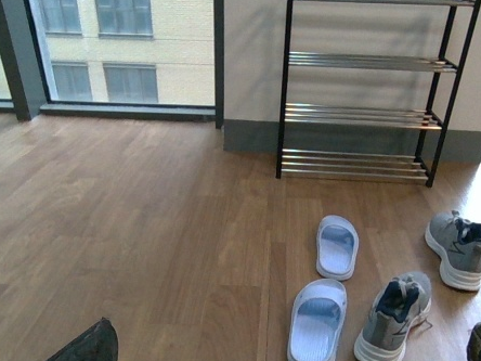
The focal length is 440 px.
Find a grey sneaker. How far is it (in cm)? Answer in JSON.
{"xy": [400, 308], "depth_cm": 76.0}
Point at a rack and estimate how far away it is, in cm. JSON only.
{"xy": [295, 162], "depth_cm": 152.1}
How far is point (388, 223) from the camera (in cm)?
117.3
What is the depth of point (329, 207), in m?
1.245
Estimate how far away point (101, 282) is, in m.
0.938
